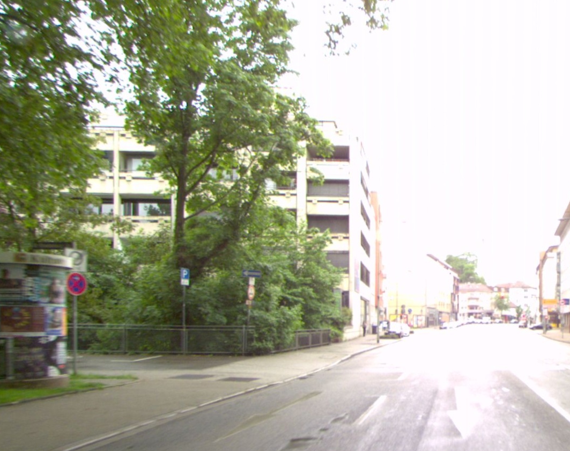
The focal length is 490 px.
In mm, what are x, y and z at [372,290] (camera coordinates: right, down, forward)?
(10271, 7385, 58249)

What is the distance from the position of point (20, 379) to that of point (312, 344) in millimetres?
16306

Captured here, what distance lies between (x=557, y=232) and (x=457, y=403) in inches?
2753

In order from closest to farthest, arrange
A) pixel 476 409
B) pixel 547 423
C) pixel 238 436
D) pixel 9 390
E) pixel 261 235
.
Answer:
1. pixel 547 423
2. pixel 238 436
3. pixel 476 409
4. pixel 9 390
5. pixel 261 235

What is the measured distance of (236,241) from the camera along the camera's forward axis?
77.6 ft

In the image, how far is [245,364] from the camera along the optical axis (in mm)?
18498

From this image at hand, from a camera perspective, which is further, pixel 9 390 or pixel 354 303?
pixel 354 303

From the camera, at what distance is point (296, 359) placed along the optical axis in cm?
2033

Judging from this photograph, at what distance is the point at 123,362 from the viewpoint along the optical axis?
19.9 metres

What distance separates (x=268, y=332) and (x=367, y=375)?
7.17 meters

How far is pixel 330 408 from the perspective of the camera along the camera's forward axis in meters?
9.44

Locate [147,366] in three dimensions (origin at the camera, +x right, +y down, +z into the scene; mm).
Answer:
(-4409, 4843, 18422)

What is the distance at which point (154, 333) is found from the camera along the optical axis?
81.0 ft

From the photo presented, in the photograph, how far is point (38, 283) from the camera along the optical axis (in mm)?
12101

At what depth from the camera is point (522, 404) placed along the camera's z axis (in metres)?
8.09

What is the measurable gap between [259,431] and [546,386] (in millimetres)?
6919

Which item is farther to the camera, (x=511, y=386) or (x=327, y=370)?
(x=327, y=370)

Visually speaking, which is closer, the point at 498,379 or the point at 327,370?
the point at 498,379

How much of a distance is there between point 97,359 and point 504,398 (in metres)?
16.2

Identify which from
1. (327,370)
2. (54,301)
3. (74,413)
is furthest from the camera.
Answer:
(327,370)

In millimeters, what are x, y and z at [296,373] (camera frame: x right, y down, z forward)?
(363, 4895, 16631)

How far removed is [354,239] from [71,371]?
30808 millimetres

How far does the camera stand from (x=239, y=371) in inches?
664
